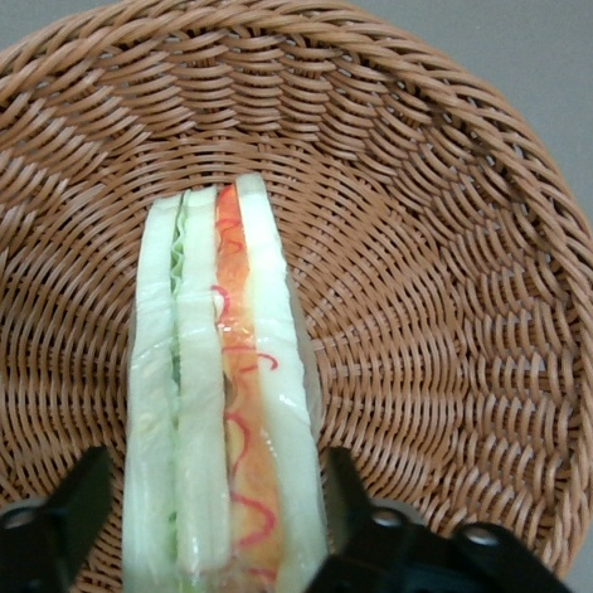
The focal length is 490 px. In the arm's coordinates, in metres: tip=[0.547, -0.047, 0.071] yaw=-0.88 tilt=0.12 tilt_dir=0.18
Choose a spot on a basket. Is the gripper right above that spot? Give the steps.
Basket: at (451, 277)
Spot straight below the gripper: (221, 465)
Gap right in the picture ≈ 0.104 m
Gap up in the picture ≈ 0.062 m
Picture right, in the arm's axes = (cos(yaw), sin(yaw)) = (cos(-0.88), sin(-0.88)) = (0.637, -0.771)
Picture up, in the arm's axes = (-sin(yaw), cos(yaw)) = (0.771, 0.637)
Move = gap right * picture right + gap up * picture up = 0.104 * (0.637, -0.771) + 0.062 * (0.771, 0.637) = (0.114, -0.041) m
New position = tip + move = (0.547, -0.047) + (0.114, -0.041) = (0.661, -0.088) m
Distance to move = sqrt(0.114^2 + (-0.041)^2) = 0.121 m
Lined up (within 0.02 m)? 0.121 >= 0.02, so no
